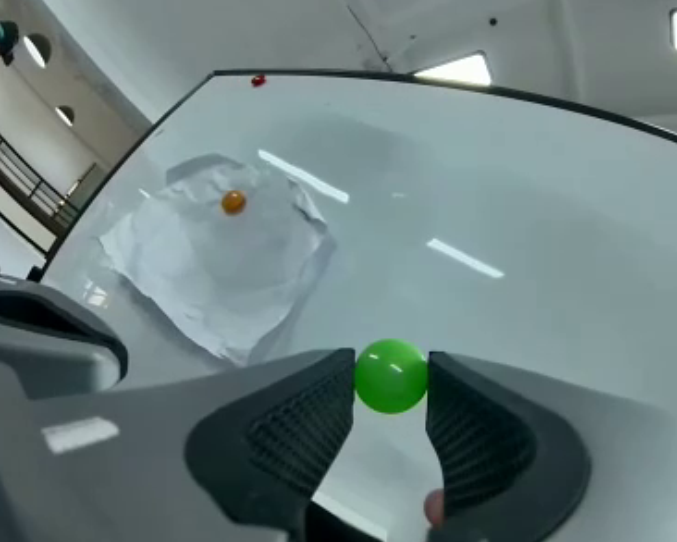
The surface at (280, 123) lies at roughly 39.3 centimetres from the camera.
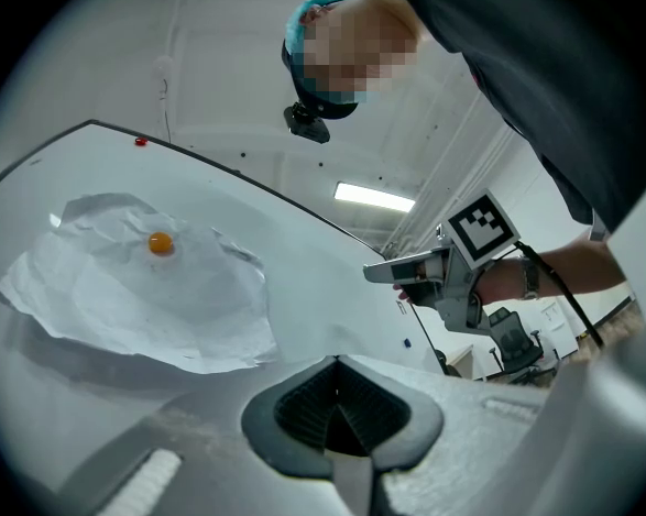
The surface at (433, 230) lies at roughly 285.6 centimetres from the camera.
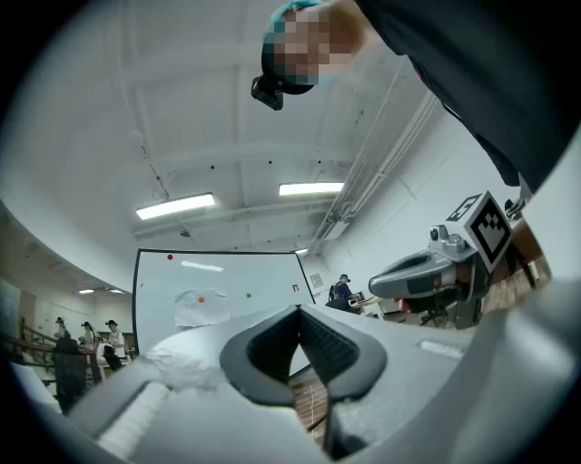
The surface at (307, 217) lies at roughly 413.8 centimetres from the camera.
